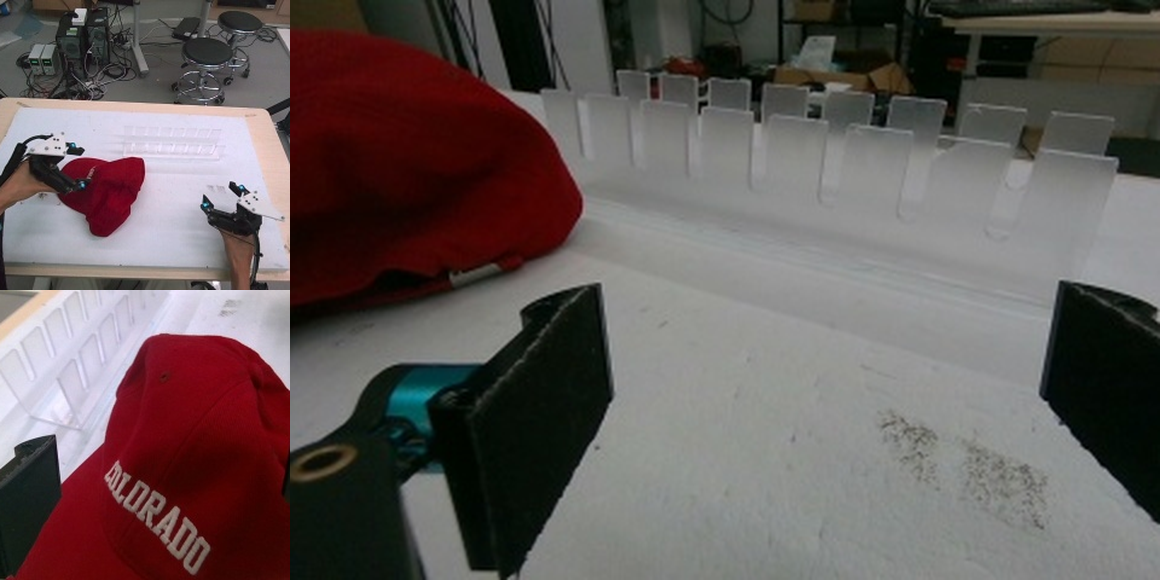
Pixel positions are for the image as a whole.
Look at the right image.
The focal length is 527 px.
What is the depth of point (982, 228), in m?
0.22
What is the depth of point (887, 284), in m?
0.24
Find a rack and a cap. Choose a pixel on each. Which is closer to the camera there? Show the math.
Rack: pixel (840, 182), depth ≈ 24.1 cm
Cap: pixel (392, 170), depth ≈ 20.5 cm
Compare the depths: 20.5 < 24.1
Closer: cap
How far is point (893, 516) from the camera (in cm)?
14.3
